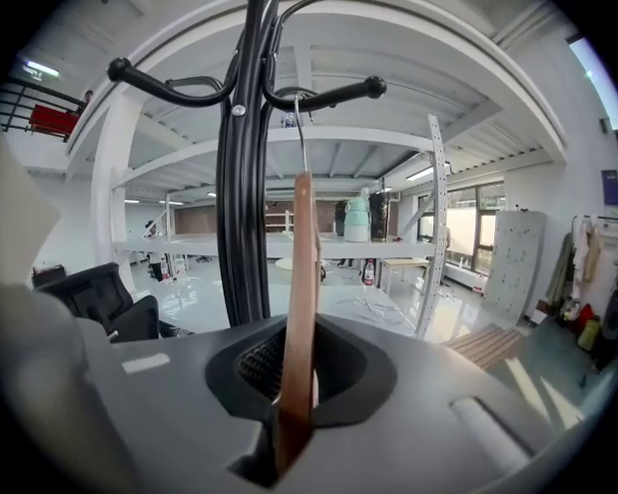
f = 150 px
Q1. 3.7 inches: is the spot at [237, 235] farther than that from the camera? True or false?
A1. true

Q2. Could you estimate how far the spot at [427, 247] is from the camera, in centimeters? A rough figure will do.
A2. 50 centimeters

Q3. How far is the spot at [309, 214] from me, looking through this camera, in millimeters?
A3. 104 millimeters

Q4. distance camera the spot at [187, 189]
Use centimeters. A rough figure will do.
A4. 105 centimeters

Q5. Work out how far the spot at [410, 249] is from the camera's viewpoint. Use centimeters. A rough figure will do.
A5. 50 centimeters

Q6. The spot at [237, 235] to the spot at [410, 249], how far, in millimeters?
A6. 576 millimeters

